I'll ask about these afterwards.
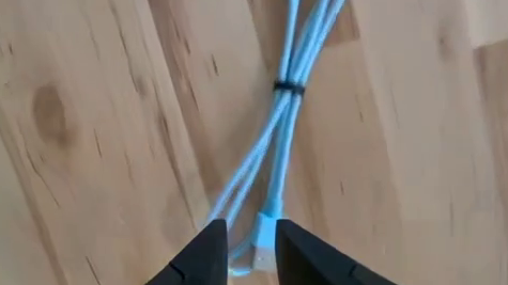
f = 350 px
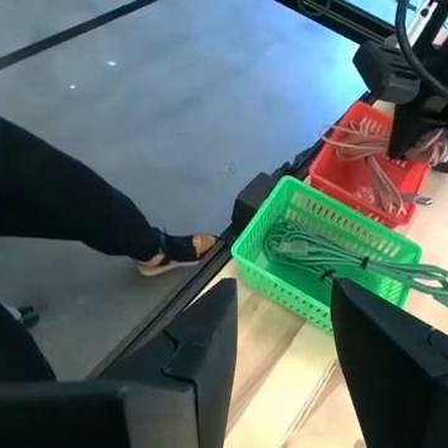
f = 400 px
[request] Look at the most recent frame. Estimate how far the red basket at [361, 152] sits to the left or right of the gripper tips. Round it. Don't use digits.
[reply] Five inches right
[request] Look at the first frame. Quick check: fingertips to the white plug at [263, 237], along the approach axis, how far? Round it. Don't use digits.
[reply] Two inches
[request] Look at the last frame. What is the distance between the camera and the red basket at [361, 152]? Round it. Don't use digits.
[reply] Nineteen inches
